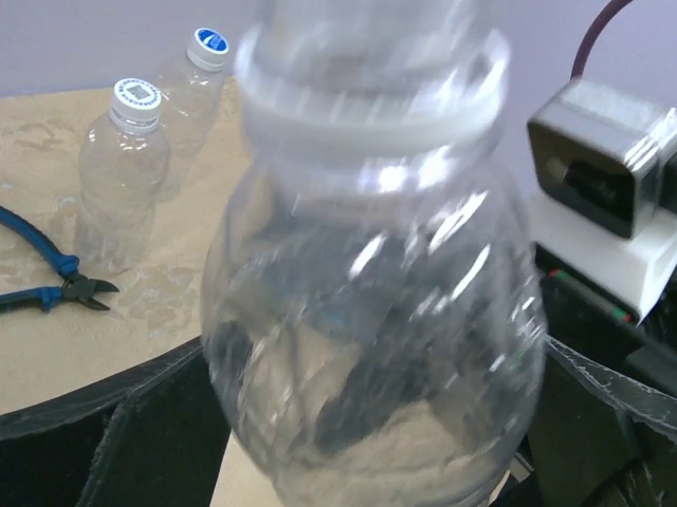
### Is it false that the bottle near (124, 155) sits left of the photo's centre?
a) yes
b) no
b

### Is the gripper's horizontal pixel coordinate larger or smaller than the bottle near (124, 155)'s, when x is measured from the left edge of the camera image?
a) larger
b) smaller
a

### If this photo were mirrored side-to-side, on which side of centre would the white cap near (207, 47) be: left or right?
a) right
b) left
a

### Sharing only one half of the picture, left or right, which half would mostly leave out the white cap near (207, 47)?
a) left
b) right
b

